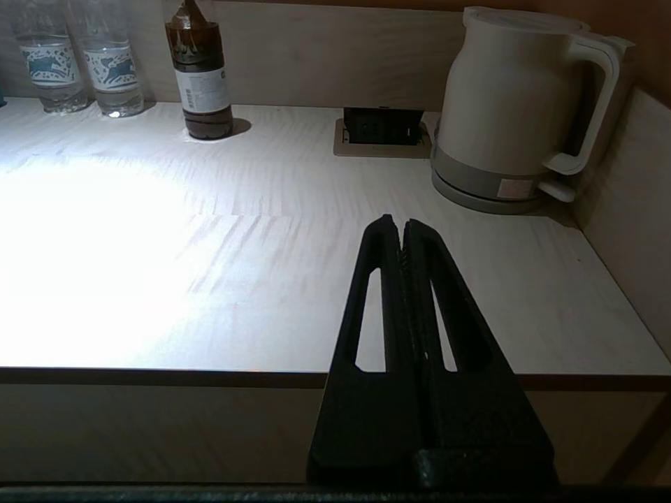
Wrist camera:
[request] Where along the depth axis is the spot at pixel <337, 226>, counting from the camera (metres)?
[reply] About 0.475 metres
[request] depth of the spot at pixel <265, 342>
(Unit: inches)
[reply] About 13.8 inches
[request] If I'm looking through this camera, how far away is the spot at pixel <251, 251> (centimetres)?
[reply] About 44.0 centimetres
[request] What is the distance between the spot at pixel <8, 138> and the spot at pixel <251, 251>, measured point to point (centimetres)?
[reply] About 43.1 centimetres
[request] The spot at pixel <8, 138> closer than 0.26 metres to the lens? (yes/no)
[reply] No
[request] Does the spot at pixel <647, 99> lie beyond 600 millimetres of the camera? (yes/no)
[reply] No
